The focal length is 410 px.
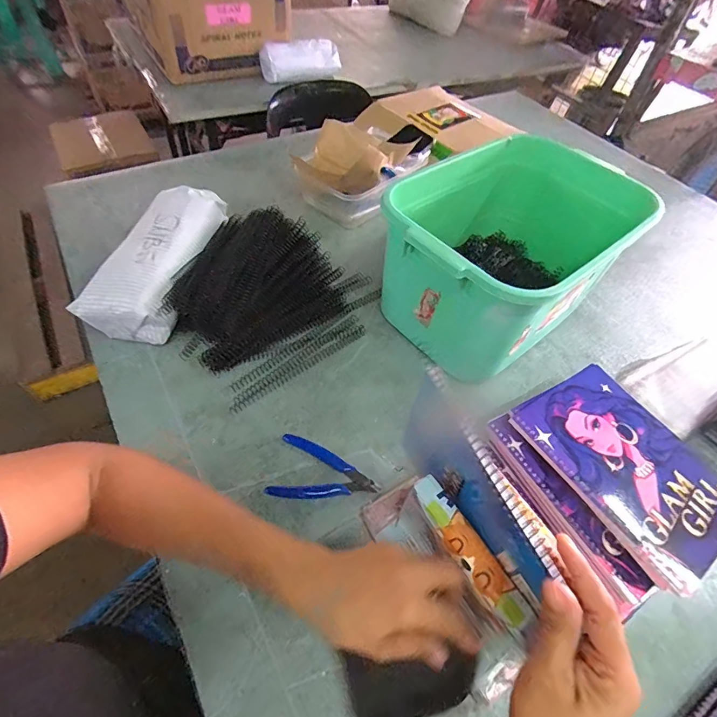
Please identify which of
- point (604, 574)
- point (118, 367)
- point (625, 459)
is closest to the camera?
point (604, 574)

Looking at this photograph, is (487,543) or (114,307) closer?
(487,543)

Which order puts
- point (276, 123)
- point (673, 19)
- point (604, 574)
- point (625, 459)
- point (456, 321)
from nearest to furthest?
point (604, 574) → point (625, 459) → point (456, 321) → point (276, 123) → point (673, 19)

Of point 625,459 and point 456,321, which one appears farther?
point 456,321

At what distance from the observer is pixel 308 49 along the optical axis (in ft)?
5.029

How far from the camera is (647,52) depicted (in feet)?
6.316

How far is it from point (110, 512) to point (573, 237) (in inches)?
29.89

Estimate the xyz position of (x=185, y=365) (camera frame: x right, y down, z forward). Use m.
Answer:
(-0.234, 0.009, 0.556)

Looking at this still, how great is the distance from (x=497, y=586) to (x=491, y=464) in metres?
0.095

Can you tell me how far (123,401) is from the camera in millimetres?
537

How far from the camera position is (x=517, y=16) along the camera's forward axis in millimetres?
2208

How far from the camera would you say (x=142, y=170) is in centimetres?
88.4

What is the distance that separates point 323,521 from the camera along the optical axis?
439 mm

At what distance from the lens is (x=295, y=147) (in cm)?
93.3

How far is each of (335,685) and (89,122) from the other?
2705mm

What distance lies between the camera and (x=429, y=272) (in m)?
0.486

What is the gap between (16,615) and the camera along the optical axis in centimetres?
27.0

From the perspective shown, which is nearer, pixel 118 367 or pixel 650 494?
pixel 650 494

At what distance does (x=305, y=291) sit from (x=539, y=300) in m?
0.329

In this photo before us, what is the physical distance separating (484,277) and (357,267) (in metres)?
0.310

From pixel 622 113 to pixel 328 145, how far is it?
6.808ft

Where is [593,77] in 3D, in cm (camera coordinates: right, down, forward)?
(125.0, -149.3, 219.1)

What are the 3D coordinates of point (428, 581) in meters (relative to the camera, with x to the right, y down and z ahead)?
(0.049, 0.158, 0.292)
